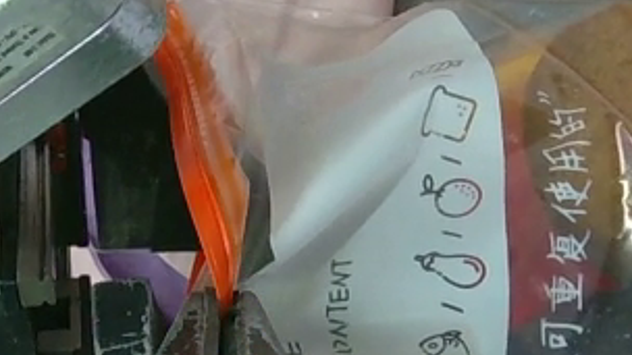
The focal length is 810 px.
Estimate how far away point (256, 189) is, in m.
0.156
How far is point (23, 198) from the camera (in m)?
0.160
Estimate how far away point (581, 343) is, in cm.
15.0
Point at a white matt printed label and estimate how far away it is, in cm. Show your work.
Location: (383, 291)
Edges: (271, 234), (506, 234)
Size in the image = 506 - 271 = 235 px
Actual size: about 4.4 cm
Distance from the camera = focal length * actual size / size in the image = 810 * 4.4 / 235 = 15.2 cm
